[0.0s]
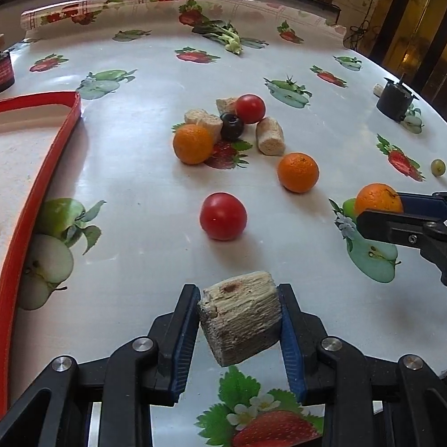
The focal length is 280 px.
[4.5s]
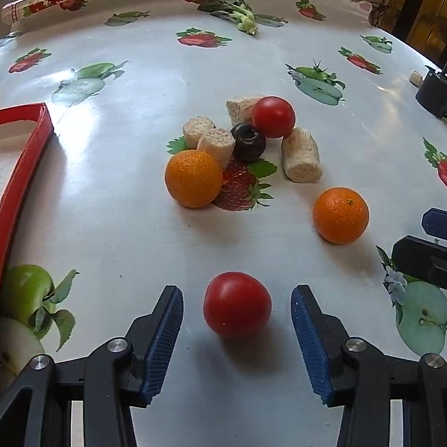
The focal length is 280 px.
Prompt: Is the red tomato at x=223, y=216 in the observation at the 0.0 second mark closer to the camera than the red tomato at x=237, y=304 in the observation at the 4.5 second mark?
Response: Nope

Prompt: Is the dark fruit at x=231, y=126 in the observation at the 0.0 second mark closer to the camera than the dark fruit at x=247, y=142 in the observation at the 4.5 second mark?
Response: Nope

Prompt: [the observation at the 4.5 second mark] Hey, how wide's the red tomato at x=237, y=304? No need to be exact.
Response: Around 0.03m

